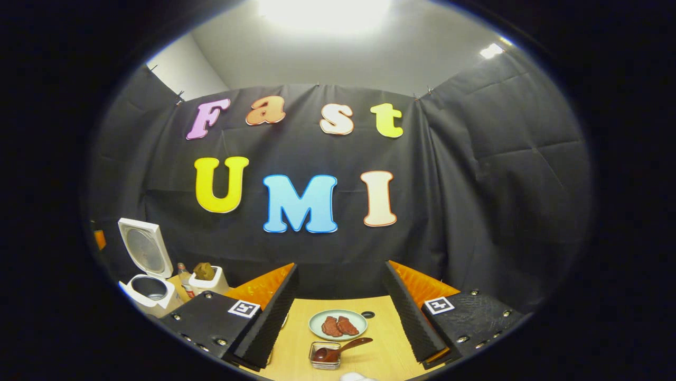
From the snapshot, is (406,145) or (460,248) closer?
(460,248)

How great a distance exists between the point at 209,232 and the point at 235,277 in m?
0.30

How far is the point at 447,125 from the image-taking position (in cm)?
78.3

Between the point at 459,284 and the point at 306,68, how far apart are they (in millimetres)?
2558

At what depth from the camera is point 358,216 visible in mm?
807

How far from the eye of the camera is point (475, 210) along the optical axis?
60.1cm

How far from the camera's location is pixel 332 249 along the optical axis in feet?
2.51

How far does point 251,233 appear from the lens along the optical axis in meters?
0.72

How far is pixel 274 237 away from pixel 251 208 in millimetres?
192

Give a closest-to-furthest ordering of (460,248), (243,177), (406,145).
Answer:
(460,248) → (243,177) → (406,145)

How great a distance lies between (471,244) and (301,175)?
890 mm

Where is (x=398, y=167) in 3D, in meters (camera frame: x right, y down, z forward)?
(0.321, -0.162, 0.881)

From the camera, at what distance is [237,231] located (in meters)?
0.70

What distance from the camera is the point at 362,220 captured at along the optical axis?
807 mm

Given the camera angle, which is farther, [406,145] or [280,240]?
[406,145]

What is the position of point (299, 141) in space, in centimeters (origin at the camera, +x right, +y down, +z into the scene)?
(-20.6, -30.5, 81.8)

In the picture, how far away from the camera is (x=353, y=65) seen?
1.33 meters

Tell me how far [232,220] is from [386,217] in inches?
29.93

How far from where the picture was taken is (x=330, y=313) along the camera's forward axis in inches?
19.55

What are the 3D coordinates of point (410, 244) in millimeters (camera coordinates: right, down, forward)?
(363, 297, 789)

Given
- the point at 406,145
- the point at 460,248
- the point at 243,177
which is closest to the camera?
the point at 460,248

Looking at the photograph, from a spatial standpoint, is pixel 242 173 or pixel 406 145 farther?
pixel 406 145

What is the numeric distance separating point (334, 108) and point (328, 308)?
3.792 ft
